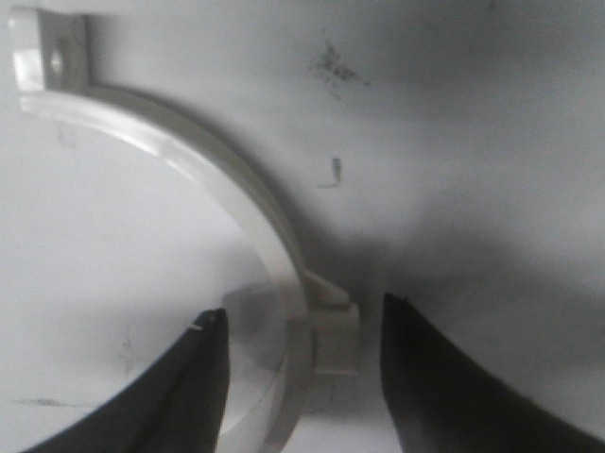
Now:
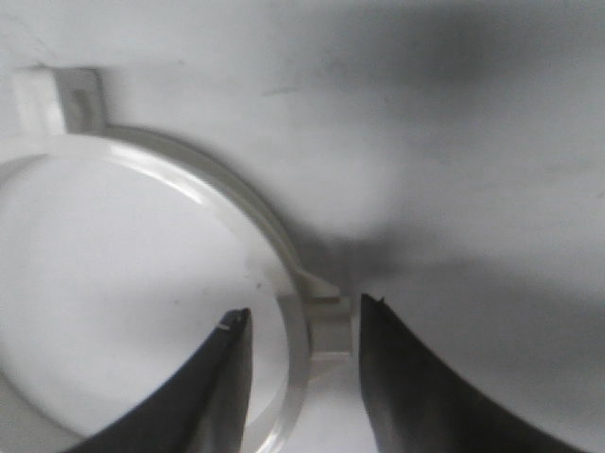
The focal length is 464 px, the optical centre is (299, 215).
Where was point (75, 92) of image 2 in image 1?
moved
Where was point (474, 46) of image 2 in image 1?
out of view
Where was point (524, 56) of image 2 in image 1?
out of view
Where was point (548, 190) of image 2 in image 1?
out of view
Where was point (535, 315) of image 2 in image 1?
out of view
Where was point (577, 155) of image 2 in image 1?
out of view
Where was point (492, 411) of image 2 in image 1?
on the gripper
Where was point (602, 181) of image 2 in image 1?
out of view
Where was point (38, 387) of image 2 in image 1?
out of view
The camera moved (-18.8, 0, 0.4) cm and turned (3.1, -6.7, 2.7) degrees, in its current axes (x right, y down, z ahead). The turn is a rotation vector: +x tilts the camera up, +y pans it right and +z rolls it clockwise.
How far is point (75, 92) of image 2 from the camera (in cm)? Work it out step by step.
Match in image 1: it moved, so can't triangulate
Depth by eye ≈ 12.4 cm
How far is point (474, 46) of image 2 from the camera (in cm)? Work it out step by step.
Match in image 1: out of view, so can't triangulate
Depth by eye ≈ 12.5 cm
